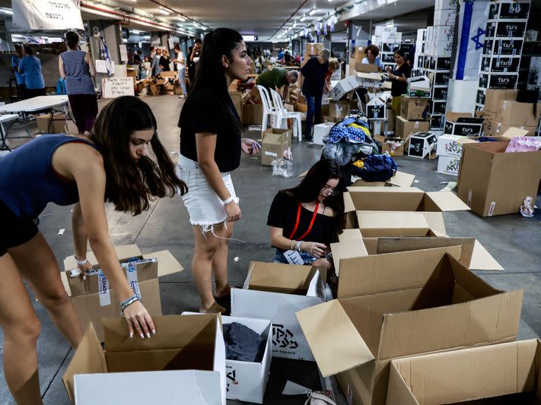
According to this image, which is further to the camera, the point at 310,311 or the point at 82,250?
the point at 82,250

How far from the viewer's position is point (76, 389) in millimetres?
1082

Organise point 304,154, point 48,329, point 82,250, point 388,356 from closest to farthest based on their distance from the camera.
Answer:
1. point 388,356
2. point 82,250
3. point 48,329
4. point 304,154

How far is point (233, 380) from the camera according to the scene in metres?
1.61

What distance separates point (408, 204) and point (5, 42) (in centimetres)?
2035

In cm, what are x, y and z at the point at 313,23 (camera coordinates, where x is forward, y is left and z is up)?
(2065, -225, 926)

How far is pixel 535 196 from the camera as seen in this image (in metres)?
3.57

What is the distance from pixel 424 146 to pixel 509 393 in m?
4.67

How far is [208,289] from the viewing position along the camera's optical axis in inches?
82.7

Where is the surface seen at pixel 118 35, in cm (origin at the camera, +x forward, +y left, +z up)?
(1283, 484, 533)

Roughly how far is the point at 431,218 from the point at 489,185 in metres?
1.55

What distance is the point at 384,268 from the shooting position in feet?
5.17

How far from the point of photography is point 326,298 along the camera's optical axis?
1859 mm

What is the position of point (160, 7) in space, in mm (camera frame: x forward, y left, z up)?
(12548, 3419, 6109)

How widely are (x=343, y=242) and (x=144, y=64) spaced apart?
658 inches

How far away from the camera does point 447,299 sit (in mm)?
1710

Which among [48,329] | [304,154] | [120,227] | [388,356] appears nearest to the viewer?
[388,356]

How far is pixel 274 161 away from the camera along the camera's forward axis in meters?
4.99

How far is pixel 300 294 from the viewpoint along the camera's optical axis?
1949 mm

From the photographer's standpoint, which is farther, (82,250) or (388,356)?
(82,250)

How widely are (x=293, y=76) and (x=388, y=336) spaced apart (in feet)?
21.6

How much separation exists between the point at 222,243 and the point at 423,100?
517cm

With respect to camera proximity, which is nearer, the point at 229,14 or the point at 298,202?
the point at 298,202
